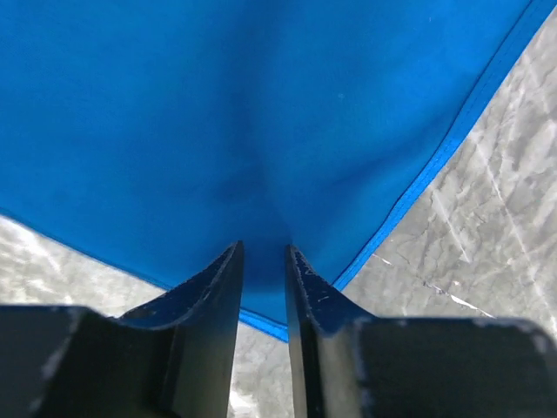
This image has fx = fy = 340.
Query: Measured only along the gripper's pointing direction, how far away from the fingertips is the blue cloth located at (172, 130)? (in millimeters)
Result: 30 mm
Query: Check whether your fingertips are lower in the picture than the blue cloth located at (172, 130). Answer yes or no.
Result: Yes
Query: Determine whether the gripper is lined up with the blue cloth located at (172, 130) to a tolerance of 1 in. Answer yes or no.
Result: No
